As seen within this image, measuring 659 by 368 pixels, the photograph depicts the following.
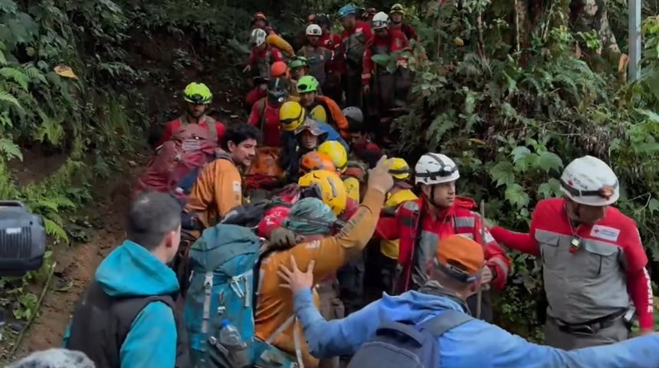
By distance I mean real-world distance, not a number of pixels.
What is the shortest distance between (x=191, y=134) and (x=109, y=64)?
17.3 ft

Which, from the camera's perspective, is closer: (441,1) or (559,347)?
(559,347)

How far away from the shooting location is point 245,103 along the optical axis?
1466cm

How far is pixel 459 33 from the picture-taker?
9.31m

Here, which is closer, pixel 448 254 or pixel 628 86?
pixel 448 254

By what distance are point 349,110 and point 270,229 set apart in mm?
6064

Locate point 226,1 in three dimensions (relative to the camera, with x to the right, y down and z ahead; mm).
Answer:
(-2740, -4858, 18812)

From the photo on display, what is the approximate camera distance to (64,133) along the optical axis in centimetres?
934

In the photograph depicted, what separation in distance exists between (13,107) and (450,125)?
5.11 metres

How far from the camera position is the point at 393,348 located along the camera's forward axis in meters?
2.65

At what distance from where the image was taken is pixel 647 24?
26.3 feet

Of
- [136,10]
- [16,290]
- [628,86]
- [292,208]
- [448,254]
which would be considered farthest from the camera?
[136,10]

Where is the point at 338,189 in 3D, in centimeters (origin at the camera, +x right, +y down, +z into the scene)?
(7, 4, 551)

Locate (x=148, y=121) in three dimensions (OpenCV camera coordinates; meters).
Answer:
(-3.28, -1.13, 12.80)

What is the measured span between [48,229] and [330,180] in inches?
143

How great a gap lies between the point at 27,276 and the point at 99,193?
8.64ft

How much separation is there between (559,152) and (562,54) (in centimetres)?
137

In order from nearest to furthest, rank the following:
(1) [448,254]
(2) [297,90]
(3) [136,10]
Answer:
(1) [448,254] → (2) [297,90] → (3) [136,10]

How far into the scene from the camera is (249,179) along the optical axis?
827 cm

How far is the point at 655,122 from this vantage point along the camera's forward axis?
7.44m

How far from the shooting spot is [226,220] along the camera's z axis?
5.25 meters

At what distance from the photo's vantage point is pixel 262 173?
27.4 ft

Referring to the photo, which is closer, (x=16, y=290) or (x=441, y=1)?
(x=16, y=290)
